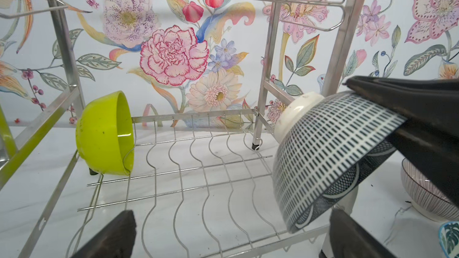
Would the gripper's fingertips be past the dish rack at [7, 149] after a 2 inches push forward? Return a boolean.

False

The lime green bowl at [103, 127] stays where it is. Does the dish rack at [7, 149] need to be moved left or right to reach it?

right

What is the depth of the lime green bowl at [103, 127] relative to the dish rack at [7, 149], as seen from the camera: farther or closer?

farther

